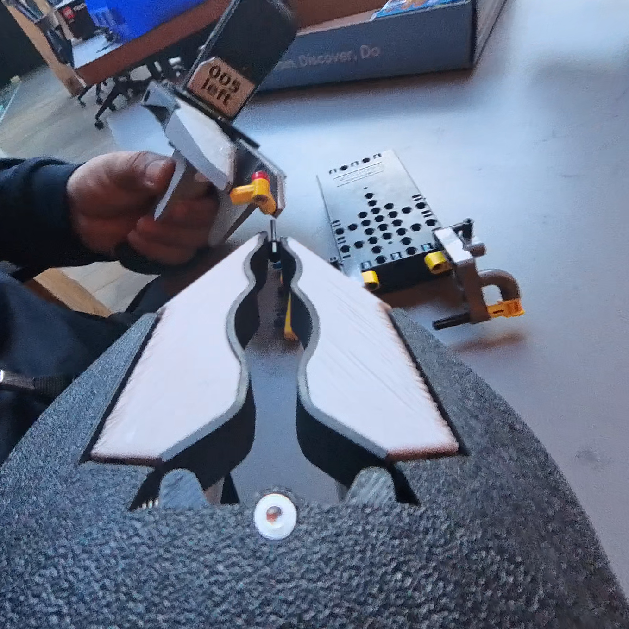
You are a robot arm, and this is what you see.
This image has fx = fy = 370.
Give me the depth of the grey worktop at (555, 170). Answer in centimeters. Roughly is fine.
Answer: 24
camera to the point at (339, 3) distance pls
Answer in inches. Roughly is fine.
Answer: 21
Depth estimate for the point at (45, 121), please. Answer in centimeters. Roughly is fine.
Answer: 365
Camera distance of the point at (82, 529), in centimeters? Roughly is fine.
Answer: 5
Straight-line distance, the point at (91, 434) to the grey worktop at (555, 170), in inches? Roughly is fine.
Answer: 11
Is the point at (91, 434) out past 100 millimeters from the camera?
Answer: No.
